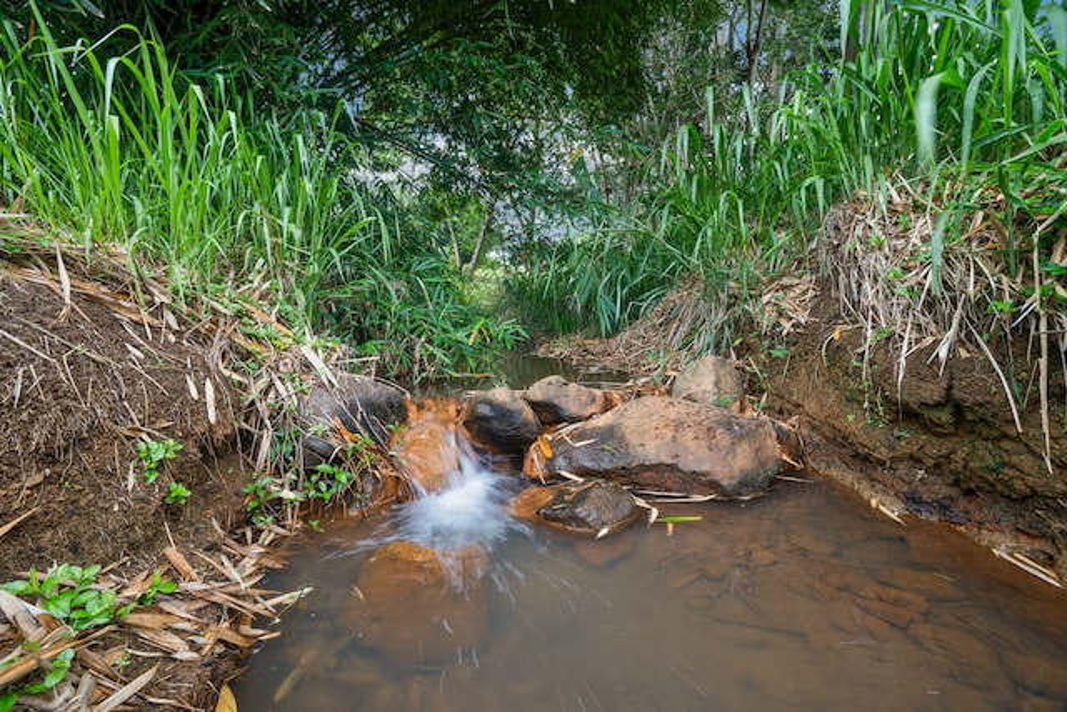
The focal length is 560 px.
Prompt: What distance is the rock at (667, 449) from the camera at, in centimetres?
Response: 129.2

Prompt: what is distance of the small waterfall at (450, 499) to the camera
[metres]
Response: 1.328

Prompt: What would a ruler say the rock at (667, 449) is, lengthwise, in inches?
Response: 22.5

